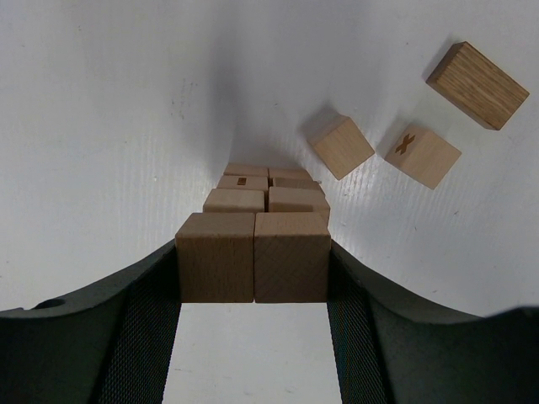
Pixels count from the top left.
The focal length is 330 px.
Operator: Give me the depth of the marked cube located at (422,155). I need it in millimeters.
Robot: About 213 mm from the camera.
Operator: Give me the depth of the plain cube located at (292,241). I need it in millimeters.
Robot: About 126 mm from the camera.
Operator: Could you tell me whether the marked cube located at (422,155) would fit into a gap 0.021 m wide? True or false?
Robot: false
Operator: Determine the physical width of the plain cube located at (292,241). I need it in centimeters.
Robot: Around 2.9 cm across.
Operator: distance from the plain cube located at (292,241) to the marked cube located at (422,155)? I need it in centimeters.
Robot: My estimate is 13.3 cm.
